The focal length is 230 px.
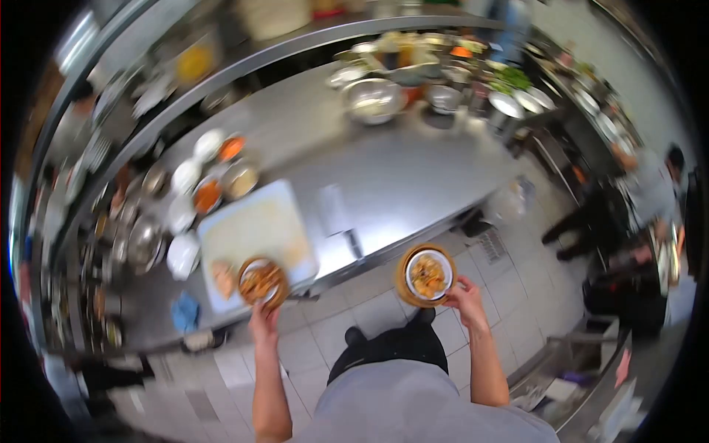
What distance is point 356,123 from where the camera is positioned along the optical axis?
81.8 centimetres

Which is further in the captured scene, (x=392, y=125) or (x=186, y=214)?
(x=392, y=125)

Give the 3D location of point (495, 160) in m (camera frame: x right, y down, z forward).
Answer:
(0.556, -0.251, 0.768)

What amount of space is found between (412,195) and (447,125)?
1.138 feet

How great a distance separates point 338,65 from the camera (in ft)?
3.020

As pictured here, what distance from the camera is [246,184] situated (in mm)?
692

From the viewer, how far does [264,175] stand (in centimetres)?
71.6

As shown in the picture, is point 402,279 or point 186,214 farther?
point 186,214

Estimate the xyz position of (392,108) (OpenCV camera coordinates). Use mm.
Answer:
(136, -437, 782)

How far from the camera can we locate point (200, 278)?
2.006 feet

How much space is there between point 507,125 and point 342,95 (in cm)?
70.3

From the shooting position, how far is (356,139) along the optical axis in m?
0.815

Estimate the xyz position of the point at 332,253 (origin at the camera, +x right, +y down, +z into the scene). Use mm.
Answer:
(-72, 88, 646)

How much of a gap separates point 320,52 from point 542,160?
2064 millimetres

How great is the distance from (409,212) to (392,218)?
0.065 meters

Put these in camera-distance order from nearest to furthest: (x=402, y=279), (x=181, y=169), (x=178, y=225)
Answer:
(x=402, y=279)
(x=178, y=225)
(x=181, y=169)

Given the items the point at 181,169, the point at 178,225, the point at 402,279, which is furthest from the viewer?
the point at 181,169

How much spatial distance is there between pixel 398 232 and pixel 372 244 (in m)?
0.095

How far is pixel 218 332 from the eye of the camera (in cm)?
102.2

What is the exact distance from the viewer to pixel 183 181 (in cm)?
70.1

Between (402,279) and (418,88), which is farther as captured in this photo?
(418,88)

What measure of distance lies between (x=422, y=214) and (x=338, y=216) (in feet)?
0.905

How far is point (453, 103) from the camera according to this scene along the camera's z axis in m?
0.792
